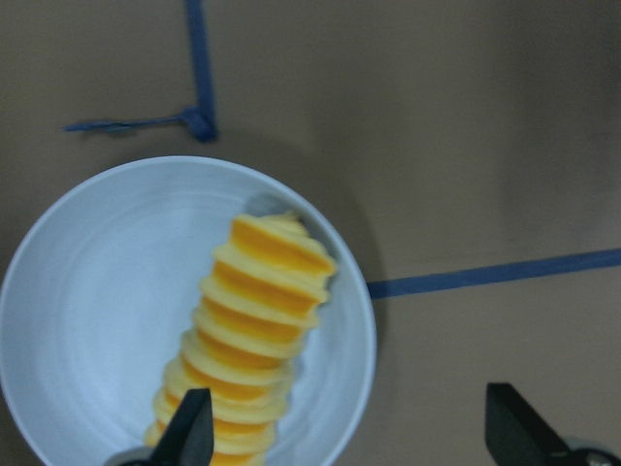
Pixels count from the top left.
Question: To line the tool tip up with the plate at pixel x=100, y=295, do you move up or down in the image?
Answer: up

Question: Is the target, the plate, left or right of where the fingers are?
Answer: left

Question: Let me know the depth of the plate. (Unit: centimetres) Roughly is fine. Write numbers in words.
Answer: twenty-six centimetres

